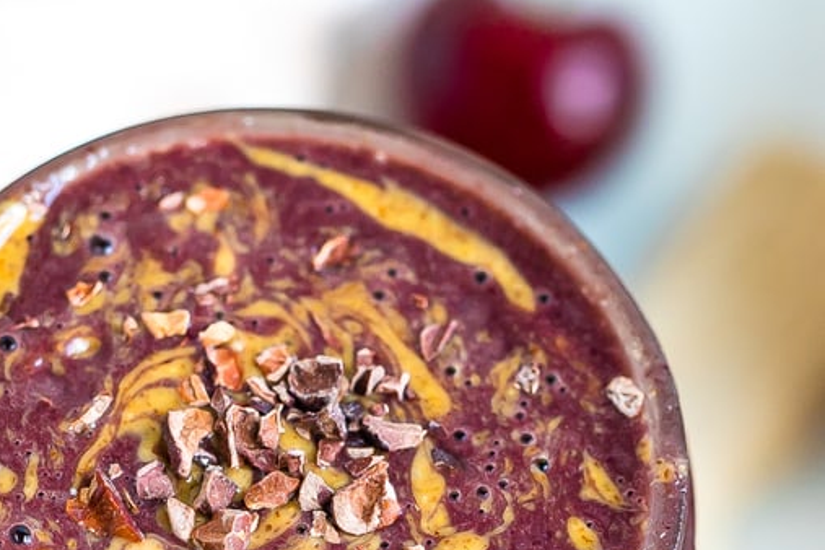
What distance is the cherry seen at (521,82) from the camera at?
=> 44.5 cm.
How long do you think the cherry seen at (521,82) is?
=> 2.9 cm.
